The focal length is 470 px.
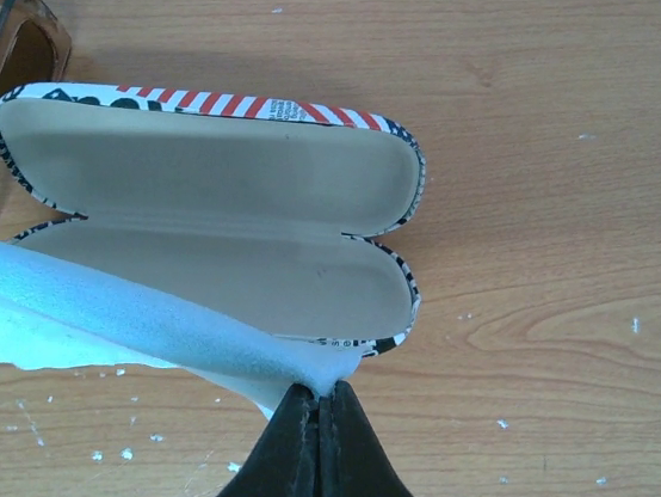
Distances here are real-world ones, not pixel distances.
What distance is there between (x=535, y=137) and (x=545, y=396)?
0.384 feet

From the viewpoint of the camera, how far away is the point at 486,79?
0.730ft

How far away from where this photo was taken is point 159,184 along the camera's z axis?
0.611 feet

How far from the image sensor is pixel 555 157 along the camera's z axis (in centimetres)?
22.0

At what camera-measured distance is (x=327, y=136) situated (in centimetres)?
16.6

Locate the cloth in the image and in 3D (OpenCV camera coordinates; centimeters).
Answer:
(90, 305), at (-5.5, 1.3, 10.5)

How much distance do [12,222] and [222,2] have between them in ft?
0.458

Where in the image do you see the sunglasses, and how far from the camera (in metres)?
(17, 55), 0.175 metres

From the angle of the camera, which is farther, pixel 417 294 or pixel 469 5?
pixel 469 5

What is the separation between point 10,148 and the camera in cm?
17.5

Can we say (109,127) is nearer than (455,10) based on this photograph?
Yes

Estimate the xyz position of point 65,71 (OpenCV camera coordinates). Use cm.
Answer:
(-12.3, -8.2, 20.9)

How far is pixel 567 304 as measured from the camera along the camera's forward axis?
212 mm

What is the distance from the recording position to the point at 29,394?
0.192 m

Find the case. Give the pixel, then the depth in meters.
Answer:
(209, 173), 0.182 meters

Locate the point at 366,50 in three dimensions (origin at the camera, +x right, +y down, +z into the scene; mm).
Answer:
(17, -94, 220)

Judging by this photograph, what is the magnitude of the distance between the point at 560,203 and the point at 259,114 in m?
0.145

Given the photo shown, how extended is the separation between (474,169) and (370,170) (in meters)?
0.063

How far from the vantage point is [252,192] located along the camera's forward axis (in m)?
0.189

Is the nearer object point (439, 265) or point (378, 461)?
point (378, 461)
